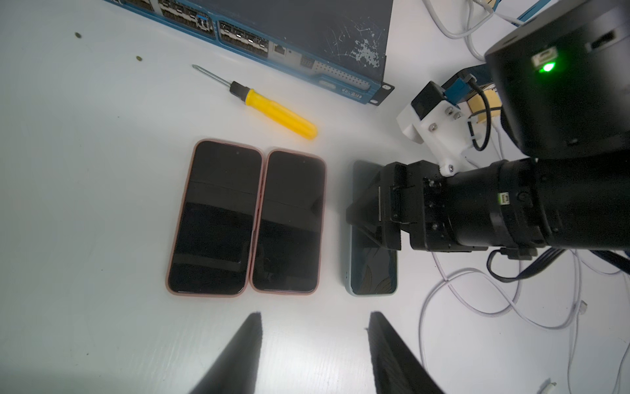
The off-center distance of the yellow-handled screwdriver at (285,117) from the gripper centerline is 3cm left.
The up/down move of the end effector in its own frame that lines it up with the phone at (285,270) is 8cm down.
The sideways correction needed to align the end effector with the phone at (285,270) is 3cm left.
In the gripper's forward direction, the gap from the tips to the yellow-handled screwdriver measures 22cm.
